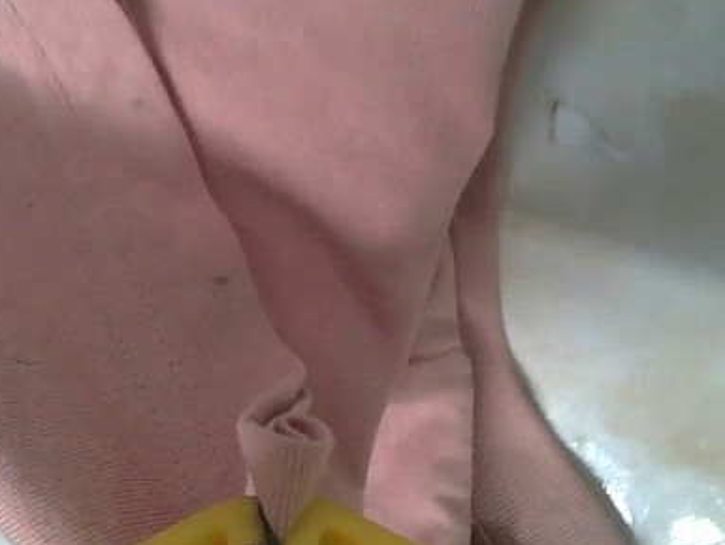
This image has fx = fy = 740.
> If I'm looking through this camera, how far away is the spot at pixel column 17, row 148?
0.157 m
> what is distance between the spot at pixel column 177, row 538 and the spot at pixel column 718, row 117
0.109 m
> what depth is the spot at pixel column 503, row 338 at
0.150 m
